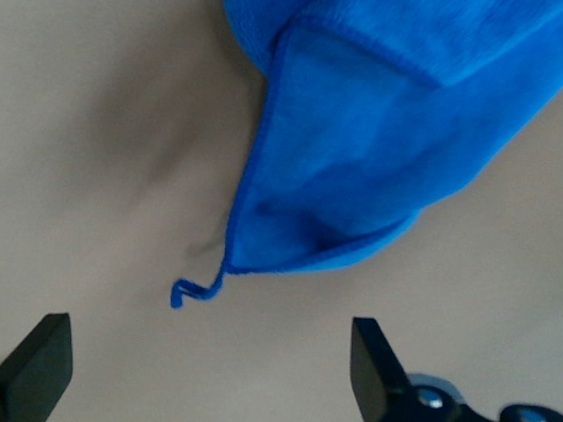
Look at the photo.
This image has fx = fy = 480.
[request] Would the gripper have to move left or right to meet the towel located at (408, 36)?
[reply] Looks like right.
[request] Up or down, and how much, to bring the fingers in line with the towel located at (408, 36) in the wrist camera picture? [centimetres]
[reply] Estimate: 10.4 cm up.
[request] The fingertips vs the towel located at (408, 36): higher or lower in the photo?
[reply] The fingertips are lower in the photo.
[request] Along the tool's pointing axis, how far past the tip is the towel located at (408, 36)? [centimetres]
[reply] 5.2 cm along the approach axis.
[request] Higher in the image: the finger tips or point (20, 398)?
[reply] In the image, the finger tips appear higher than point (20, 398).
